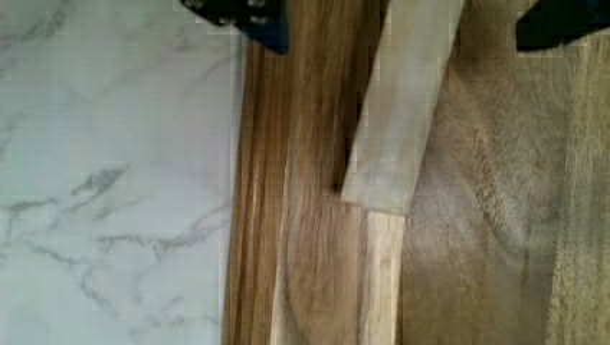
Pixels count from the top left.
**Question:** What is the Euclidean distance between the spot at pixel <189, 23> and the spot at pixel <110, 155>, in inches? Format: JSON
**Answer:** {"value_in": 3.6}

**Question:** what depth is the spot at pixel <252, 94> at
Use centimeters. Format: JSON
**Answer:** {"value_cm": 24.0}

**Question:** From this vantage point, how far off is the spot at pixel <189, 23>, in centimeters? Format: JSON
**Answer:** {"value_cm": 26.0}

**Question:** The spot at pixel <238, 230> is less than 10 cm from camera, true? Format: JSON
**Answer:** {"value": false}

